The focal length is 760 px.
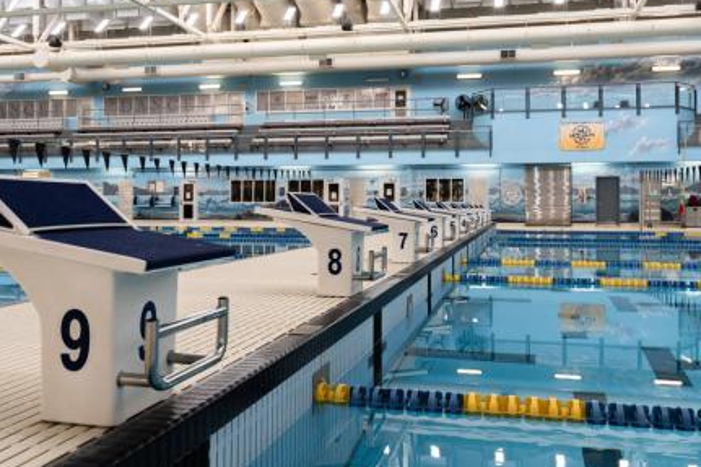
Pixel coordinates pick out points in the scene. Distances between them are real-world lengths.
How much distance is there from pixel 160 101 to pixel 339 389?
25.3m

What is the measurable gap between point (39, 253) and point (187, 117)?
1030 inches

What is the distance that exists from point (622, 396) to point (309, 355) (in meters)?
2.12

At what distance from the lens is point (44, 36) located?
21.3 meters

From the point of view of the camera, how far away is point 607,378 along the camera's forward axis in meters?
5.34

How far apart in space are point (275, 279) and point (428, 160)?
1690cm

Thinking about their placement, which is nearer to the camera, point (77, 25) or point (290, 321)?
point (290, 321)

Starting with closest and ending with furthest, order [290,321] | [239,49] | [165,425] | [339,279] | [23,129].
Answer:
[165,425] < [290,321] < [339,279] < [239,49] < [23,129]

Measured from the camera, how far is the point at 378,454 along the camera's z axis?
3.85 m

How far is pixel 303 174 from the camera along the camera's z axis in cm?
2694

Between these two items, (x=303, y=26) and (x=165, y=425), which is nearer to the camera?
(x=165, y=425)

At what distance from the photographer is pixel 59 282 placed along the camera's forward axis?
2.40 metres

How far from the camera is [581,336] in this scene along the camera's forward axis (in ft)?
23.0

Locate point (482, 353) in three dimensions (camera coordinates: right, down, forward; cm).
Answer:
(110, 100, 632)

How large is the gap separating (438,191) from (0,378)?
2334 centimetres

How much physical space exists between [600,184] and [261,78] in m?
12.3

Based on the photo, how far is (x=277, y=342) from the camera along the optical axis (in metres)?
3.96

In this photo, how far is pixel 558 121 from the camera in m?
23.4

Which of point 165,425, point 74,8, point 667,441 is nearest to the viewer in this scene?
point 165,425

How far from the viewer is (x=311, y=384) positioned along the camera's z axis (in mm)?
4333

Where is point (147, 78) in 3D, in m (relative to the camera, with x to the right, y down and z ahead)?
(-7.35, -5.59, 27.22)

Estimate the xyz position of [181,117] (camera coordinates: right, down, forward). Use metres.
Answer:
(-6.22, -4.25, 27.72)
